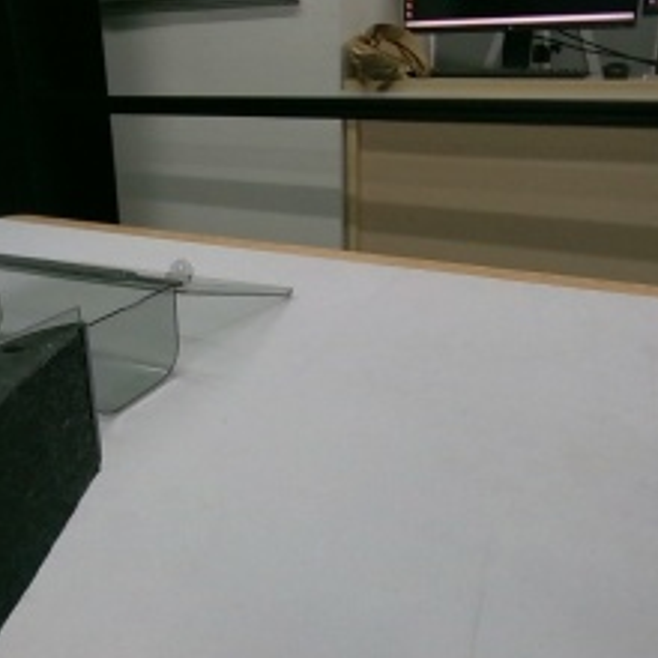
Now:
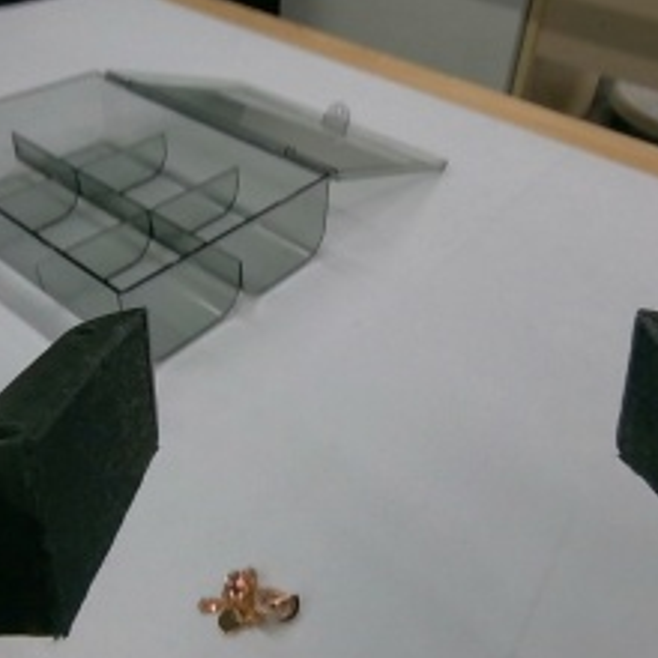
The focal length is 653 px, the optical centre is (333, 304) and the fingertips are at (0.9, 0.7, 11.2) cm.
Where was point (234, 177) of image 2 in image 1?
[75, 313]
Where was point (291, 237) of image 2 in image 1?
[143, 361]
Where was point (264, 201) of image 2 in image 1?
[108, 309]
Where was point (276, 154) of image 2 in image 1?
[117, 281]
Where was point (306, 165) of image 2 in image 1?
[149, 282]
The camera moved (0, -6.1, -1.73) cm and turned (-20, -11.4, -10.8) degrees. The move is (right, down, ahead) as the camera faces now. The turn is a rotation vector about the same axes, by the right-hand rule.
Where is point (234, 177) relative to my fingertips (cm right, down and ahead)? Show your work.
Match in image 1: (75, 313)
Lens distortion: small
Without the rotation = (75, 313) rotated by (20, 11.4, 10.8) degrees = (229, 45)
Shift in y = 45 - 177 = -132 px
Pixels from centre = 45 - 304 = -259 px
Depth = (focal length * move down - pixels from centre * move ahead) / shift = (653 * (-6.1) - (-259) * (-1.73)) / (-132) = (-3983.3 - 448.07) / (-132) = -4431.37 / (-132) = 33.6 cm
Right of the camera = (x - centre x) * depth / focal length = (234 - 333) * 33.6 / 653 = -5.1 cm
Down from the camera = (y - centre y) * depth / focal length = (177 - 304) * 33.6 / 653 = -6.5 cm
From the fingertips = (right, down, depth) - fingertips = (-5.1, -6.5, 33.6) - (0.9, 0.7, 11.2) = (-6.0, -7.2, 22.4) cm
Would the fingertips close on that exact spot? no
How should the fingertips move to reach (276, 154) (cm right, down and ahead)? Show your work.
Match in image 1: (117, 281)
Lens distortion: small
Without the rotation = (117, 281) rotated by (20, 11.4, 10.8) degrees = (273, 16)
Shift in y = 16 - 154 = -138 px
Pixels from centre = 16 - 304 = -288 px
Depth = (focal length * move down - pixels from centre * move ahead) / shift = (653 * (-6.1) - (-288) * (-1.73)) / (-138) = (-3983.3 - 498.24) / (-138) = -4481.54 / (-138) = 32.5 cm
Right of the camera = (x - centre x) * depth / focal length = (276 - 333) * 32.5 / 653 = -2.8 cm
Down from the camera = (y - centre y) * depth / focal length = (154 - 304) * 32.5 / 653 = -7.5 cm
From the fingertips = (right, down, depth) - fingertips = (-2.8, -7.5, 32.5) - (0.9, 0.7, 11.2) = (-3.7, -8.2, 21.3) cm
Would the fingertips close on that exact spot? no
